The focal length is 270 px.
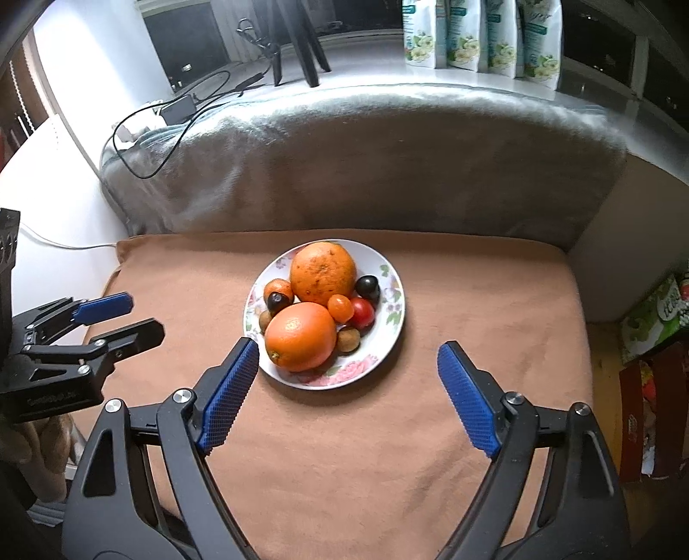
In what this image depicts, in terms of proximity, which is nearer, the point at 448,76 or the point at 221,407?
the point at 221,407

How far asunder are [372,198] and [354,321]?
5.48 inches

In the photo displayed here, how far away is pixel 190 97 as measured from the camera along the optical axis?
1.069ft

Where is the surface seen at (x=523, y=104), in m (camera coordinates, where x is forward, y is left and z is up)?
(0.170, -0.166, 0.157)

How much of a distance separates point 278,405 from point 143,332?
0.169 metres

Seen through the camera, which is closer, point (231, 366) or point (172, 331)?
point (231, 366)

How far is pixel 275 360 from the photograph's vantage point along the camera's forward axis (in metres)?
0.222

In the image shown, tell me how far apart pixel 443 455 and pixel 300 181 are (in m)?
0.321

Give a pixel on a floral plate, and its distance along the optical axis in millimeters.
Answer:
[398, 319], 252 millimeters

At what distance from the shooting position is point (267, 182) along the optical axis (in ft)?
0.940

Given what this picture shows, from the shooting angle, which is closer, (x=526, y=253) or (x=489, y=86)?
(x=489, y=86)

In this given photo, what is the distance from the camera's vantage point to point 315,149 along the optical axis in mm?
251

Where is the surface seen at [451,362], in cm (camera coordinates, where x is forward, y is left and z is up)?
(9.7, -4.3, -3.6)

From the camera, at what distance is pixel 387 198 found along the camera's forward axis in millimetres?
293

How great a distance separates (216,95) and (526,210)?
0.531 metres

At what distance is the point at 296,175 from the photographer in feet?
0.915

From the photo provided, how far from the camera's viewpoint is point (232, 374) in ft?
0.274

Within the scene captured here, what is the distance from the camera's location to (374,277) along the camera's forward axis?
0.276 m
